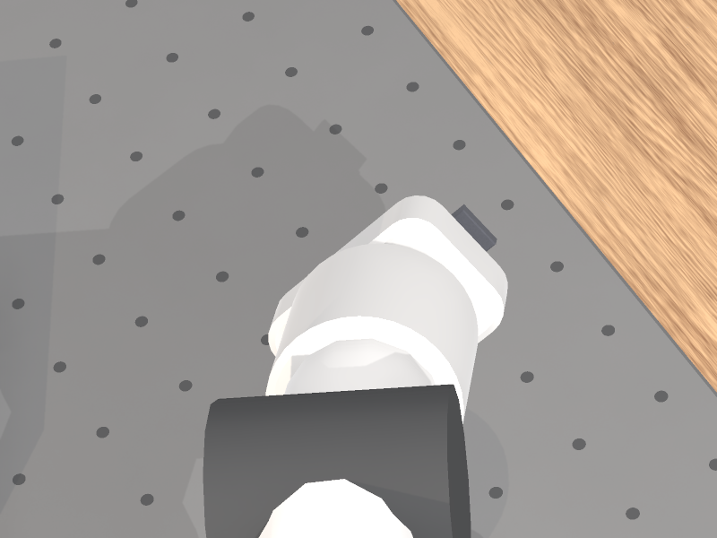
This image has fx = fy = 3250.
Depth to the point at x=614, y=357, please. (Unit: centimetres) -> around 137.0 cm
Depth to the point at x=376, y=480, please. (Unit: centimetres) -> around 105.5 cm
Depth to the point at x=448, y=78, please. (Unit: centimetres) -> around 146.8 cm
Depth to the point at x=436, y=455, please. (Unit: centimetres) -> around 105.5 cm
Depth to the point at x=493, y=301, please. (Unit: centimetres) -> around 121.3 cm
